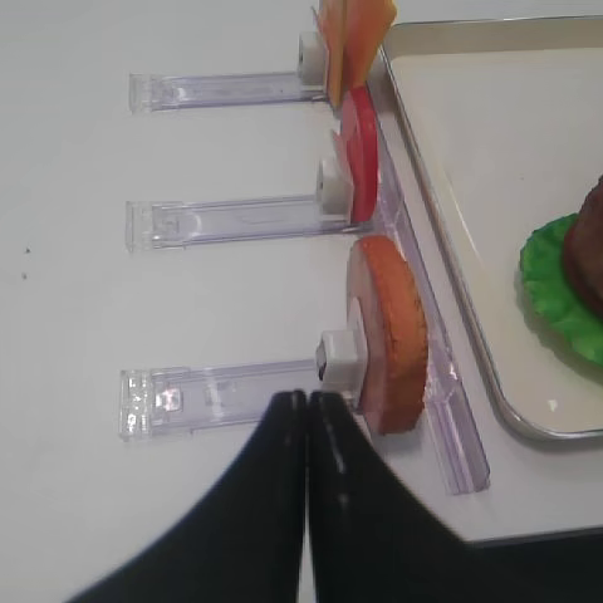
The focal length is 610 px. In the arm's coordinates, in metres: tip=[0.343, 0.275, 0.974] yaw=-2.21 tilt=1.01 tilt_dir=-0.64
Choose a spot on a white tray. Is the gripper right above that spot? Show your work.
White tray: pixel (466, 140)
Spot straight below the gripper: (306, 593)
Gap right in the picture: about 0.118 m
Gap up in the picture: about 0.283 m
Picture right, in the arm's axes = (cos(yaw), sin(yaw)) = (cos(-2.21), sin(-2.21)) = (-0.597, -0.803)
Picture up, in the arm's axes = (-sin(yaw), cos(yaw)) = (0.803, -0.597)
Move = gap right * picture right + gap up * picture up = 0.118 * (-0.597, -0.803) + 0.283 * (0.803, -0.597) = (0.157, -0.264) m
Goal = tip + move = (0.343, 0.275) + (0.157, -0.264) = (0.500, 0.011) m
Length of the move = sqrt(0.157^2 + (-0.264)^2) = 0.307 m
Lined up (within 0.02 m)? 0.307 >= 0.02, so no
